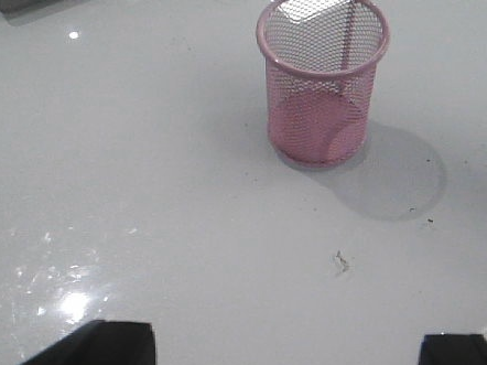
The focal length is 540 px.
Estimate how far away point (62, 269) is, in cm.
38.2
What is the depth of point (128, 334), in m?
0.105
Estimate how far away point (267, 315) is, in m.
0.366
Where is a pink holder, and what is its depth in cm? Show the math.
Position in the image: (323, 46)
Opposite edges: (267, 83), (372, 83)
Size in the image = 372 - 267 = 105 px
True size: about 7.3 cm
Distance from the camera = focal length * true size / size in the image = 540 * 7.3 / 105 = 37.5 cm
